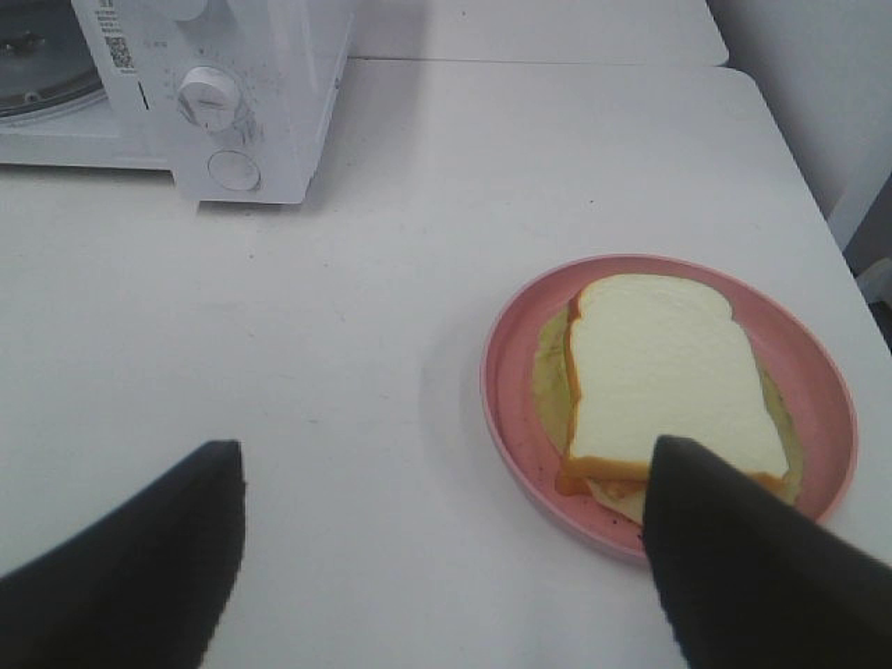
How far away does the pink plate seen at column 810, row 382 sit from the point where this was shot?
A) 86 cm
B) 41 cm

B

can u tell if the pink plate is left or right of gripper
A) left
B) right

B

